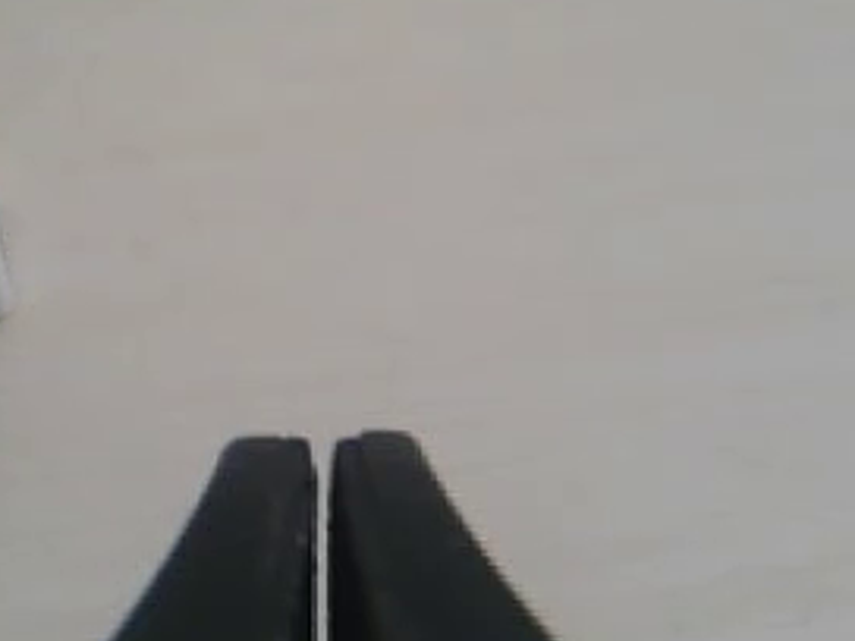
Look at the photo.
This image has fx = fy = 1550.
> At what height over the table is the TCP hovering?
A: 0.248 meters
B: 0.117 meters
A: 0.248 meters
